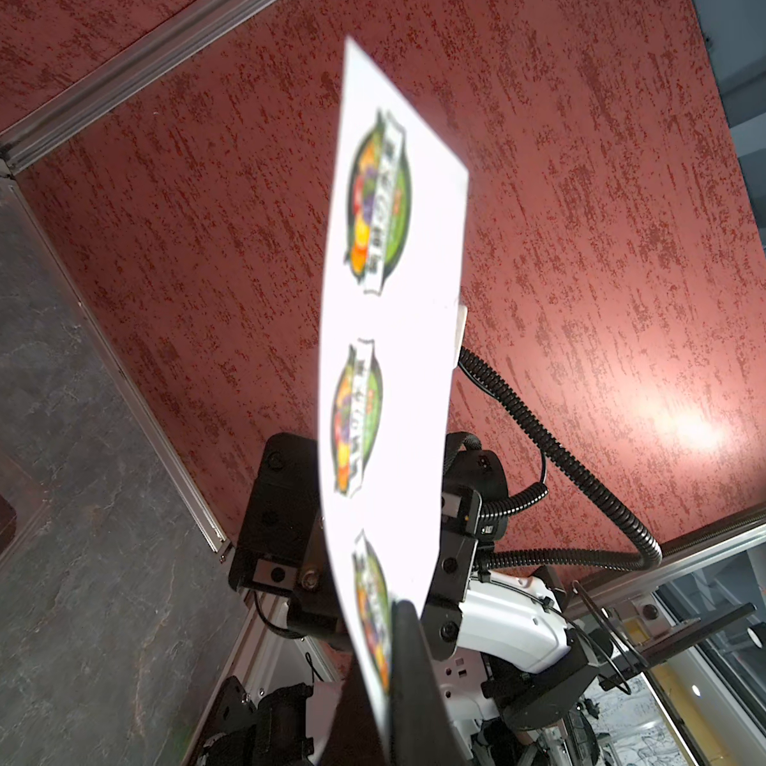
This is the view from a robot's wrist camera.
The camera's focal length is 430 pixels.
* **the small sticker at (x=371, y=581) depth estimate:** 80 mm
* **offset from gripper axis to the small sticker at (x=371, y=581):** left 4 mm; up 21 mm
